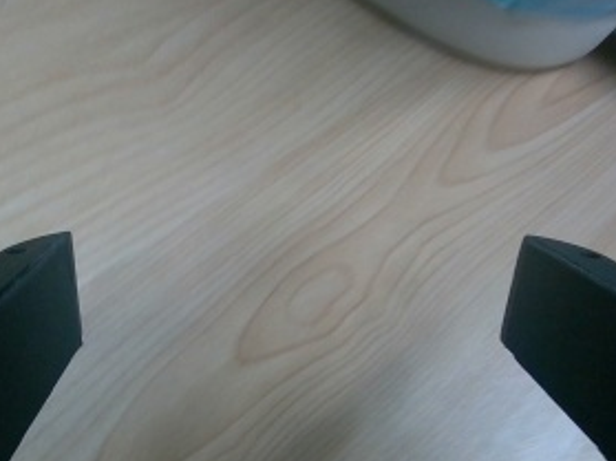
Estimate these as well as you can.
Comparing how far the spot at (365, 173) and the spot at (449, 354) are from the camera, the farther is the spot at (365, 173).
The spot at (429, 433) sits 135 mm from the camera.
The spot at (197, 323) sits 139 mm from the camera.
The distance between the lens and the spot at (151, 102) is 180 mm.
